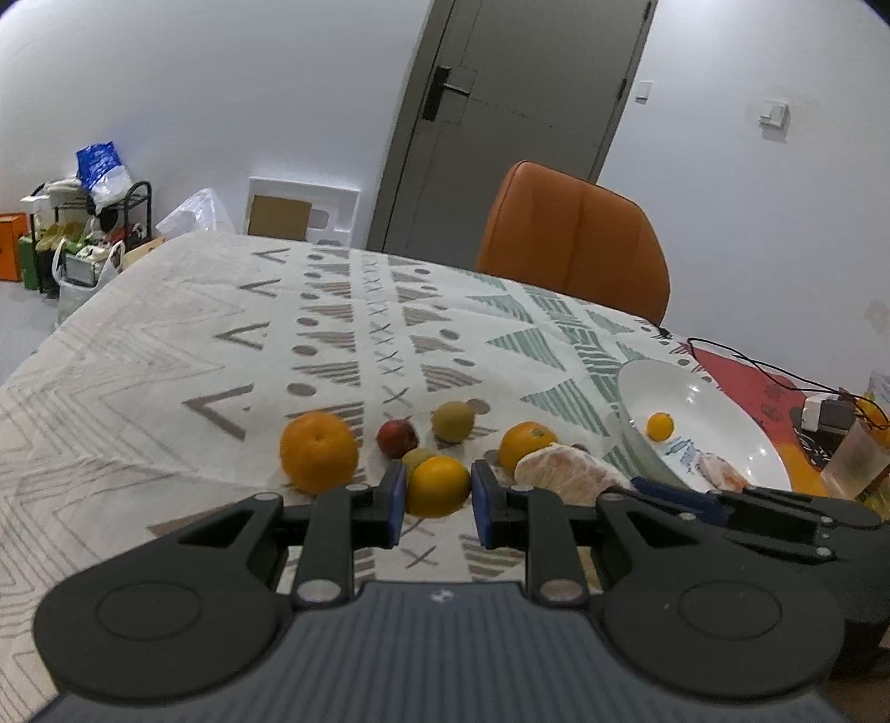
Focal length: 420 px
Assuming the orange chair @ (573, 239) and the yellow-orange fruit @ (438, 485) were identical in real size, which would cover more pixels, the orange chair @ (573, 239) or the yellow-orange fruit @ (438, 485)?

the yellow-orange fruit

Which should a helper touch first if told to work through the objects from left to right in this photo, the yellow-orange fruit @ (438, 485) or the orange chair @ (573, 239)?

the yellow-orange fruit

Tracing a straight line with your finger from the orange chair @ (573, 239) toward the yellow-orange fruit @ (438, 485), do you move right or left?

left

